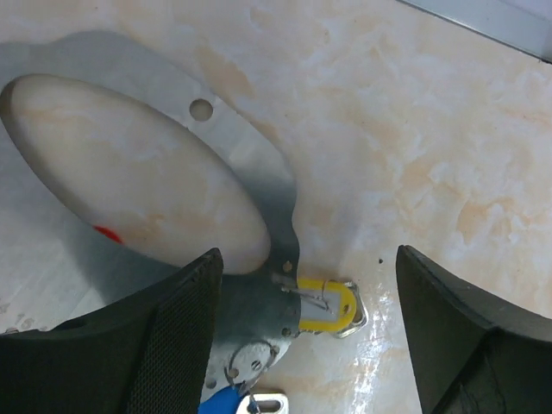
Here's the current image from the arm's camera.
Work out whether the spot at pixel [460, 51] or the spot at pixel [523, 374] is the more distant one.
The spot at pixel [460, 51].
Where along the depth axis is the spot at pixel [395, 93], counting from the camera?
17.1 cm.
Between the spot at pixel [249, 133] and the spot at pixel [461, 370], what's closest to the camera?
The spot at pixel [461, 370].
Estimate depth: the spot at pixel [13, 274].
14.8 cm.
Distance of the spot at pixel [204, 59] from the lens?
16.0 cm.
